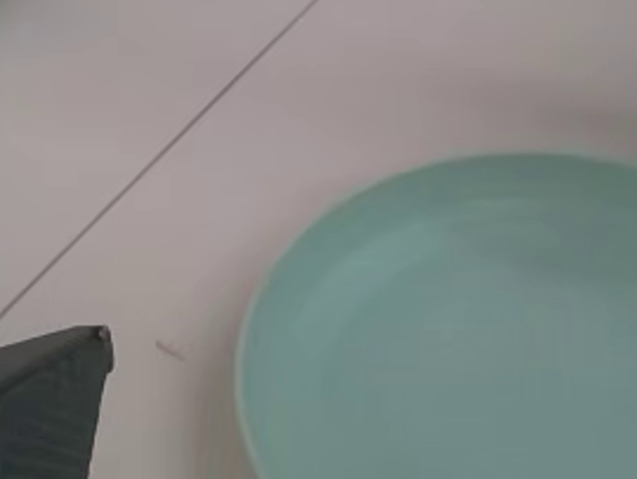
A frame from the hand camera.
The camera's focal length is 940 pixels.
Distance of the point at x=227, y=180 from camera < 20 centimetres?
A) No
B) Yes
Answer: A
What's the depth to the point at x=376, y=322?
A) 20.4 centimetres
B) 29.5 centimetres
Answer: B
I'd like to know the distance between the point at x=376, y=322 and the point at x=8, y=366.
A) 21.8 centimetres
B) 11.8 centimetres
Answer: A
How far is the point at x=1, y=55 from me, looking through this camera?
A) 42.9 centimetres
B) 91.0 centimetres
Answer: A
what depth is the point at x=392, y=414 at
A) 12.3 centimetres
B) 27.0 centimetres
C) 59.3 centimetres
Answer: B
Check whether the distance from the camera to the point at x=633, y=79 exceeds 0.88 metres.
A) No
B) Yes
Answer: A
